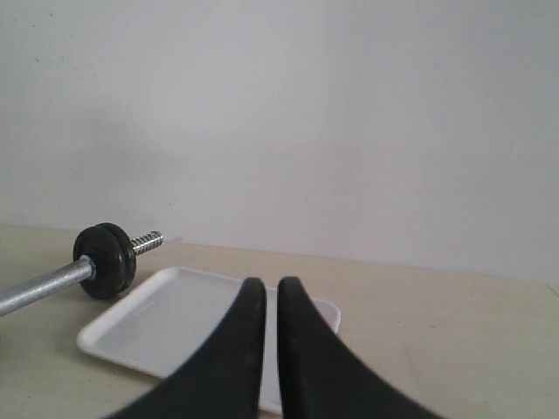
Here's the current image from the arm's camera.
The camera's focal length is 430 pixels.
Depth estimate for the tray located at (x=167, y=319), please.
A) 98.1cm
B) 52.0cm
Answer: B)
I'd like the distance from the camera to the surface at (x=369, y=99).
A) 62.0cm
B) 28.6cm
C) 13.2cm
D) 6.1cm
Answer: A)
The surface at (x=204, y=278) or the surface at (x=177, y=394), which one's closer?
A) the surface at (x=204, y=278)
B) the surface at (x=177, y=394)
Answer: B)
